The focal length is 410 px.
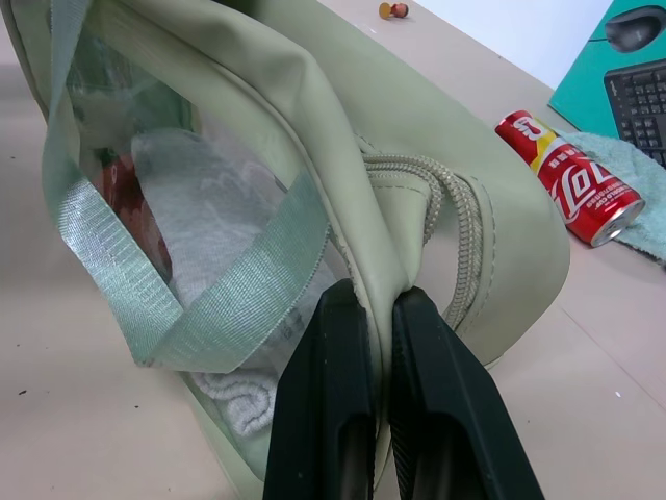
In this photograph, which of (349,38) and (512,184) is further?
(349,38)

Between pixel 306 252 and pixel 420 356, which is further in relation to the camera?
pixel 306 252

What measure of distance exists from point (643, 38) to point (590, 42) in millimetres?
62

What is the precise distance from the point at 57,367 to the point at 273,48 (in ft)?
0.587

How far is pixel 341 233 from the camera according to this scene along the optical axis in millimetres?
85

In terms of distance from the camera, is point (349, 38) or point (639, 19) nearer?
point (349, 38)

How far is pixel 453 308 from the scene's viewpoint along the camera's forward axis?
10.4 cm

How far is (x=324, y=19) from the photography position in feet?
0.416

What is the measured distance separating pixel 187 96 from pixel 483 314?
0.337ft

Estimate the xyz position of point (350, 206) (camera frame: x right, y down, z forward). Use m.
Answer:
(0.005, -0.009, 0.084)

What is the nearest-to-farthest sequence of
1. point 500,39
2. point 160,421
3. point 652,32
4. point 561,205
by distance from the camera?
1. point 160,421
2. point 561,205
3. point 652,32
4. point 500,39

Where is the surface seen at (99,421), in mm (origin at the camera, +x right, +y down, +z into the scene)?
(-100, 76, 180)

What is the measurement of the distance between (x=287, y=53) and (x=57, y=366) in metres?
0.181

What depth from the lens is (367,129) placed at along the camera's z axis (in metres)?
0.117

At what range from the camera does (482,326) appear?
0.377ft

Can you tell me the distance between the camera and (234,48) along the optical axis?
106 mm

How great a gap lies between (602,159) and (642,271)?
0.424ft

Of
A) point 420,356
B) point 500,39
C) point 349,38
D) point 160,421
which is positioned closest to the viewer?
point 420,356

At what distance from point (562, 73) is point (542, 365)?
0.524m

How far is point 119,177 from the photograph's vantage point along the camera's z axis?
190 mm

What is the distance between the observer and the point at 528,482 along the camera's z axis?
0.052 m

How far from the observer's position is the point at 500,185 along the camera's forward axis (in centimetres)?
10.4

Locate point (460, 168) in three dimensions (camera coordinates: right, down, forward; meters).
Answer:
(0.035, -0.021, 0.106)
